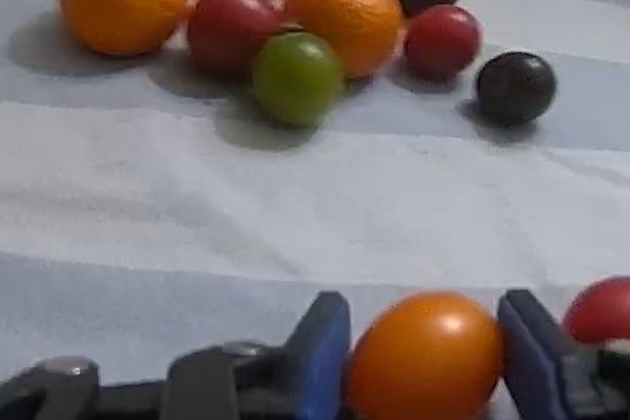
To centre the orange tomato near [424, 369], which direction would be productive to pan, right or left?
Right.
Starting at the small red fruit near [443, 39] in the picture, which horizontal direction leads away from the green tomato near [298, 78], left or right?
Right.
If the green tomato near [298, 78] and the orange tomato near [424, 369] swapped places, on which side of the orange tomato near [424, 369] would the green tomato near [298, 78] then be in the image, right or left?
Right.
